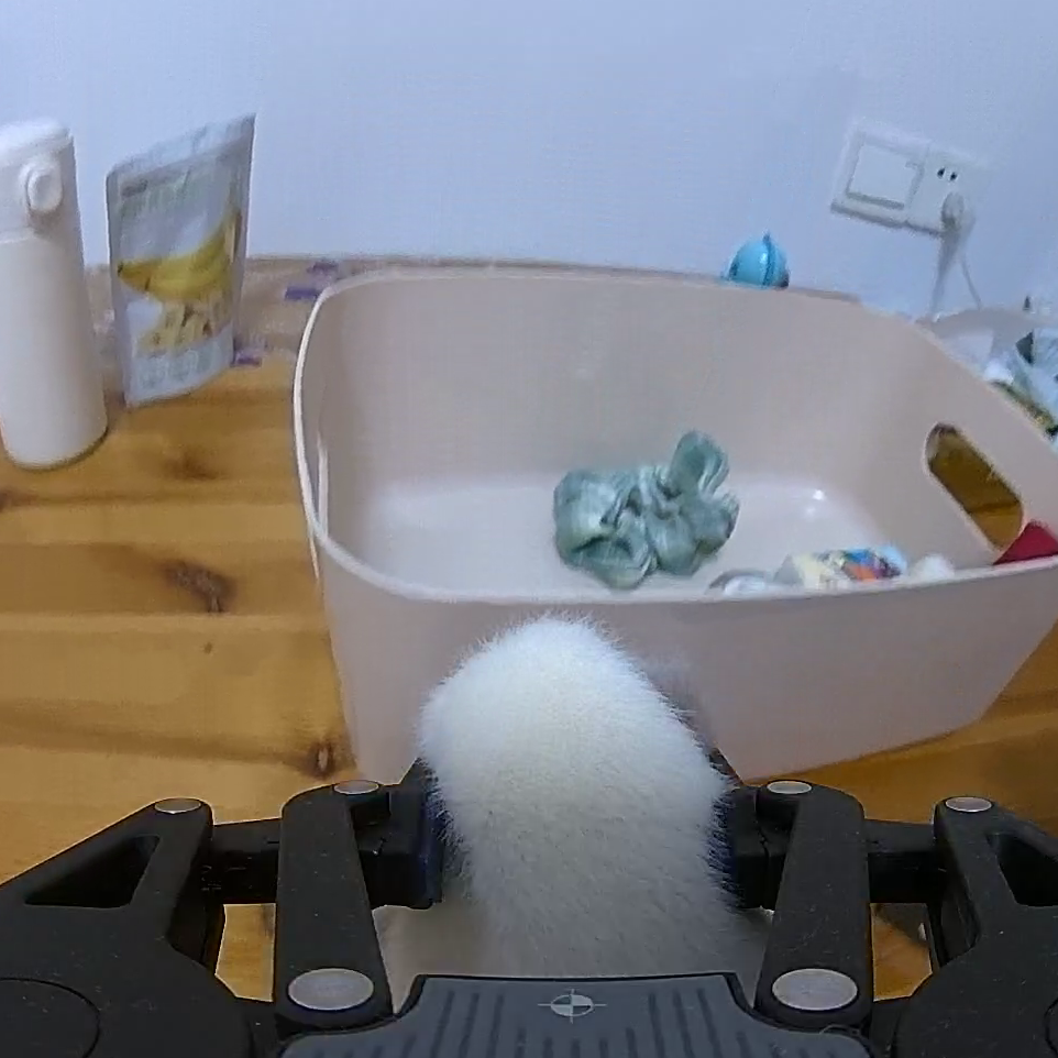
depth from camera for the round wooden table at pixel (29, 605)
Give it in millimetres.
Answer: Around 312 mm.
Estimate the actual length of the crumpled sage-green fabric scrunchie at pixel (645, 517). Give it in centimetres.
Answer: Around 8 cm.
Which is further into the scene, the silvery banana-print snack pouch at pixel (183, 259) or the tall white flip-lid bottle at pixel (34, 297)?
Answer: The silvery banana-print snack pouch.
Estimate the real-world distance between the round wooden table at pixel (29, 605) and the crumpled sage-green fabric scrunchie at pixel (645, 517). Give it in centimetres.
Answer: Around 29 cm.
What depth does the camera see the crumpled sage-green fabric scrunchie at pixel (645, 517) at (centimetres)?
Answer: Around 38 cm.
